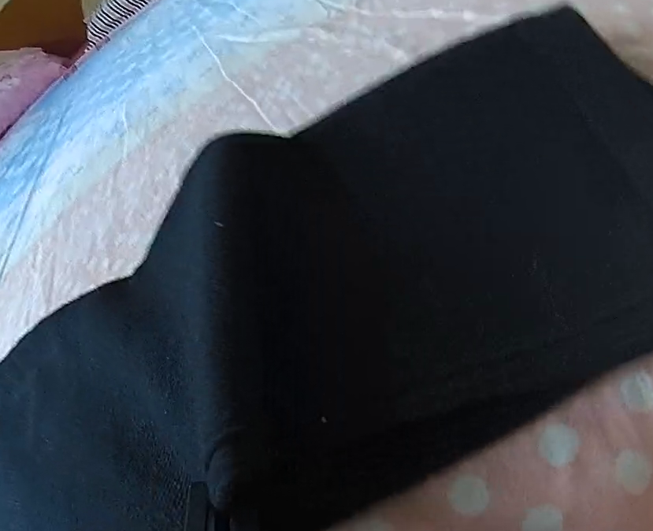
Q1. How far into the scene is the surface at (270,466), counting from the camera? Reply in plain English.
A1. Its depth is about 107 millimeters.

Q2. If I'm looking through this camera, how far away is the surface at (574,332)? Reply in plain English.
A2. Roughly 112 millimeters.

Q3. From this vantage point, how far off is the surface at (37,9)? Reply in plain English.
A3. 1377 millimeters from the camera.

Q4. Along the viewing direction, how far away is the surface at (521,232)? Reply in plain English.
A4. About 134 millimeters from the camera.

